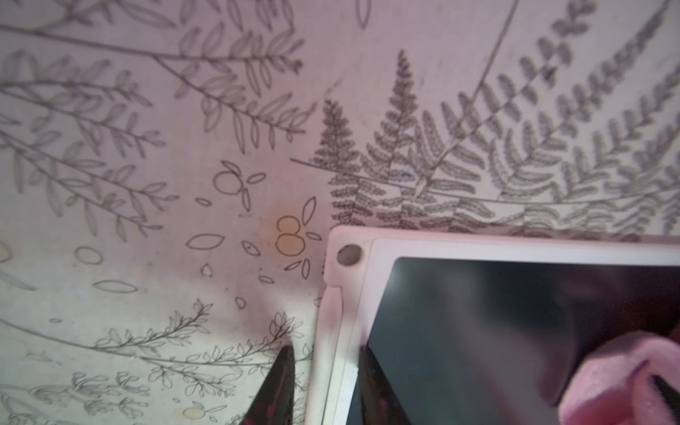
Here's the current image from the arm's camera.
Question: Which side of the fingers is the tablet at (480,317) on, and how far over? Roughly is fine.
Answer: 57 millimetres to the right

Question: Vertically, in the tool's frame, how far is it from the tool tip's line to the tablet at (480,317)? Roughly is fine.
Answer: 14 millimetres up

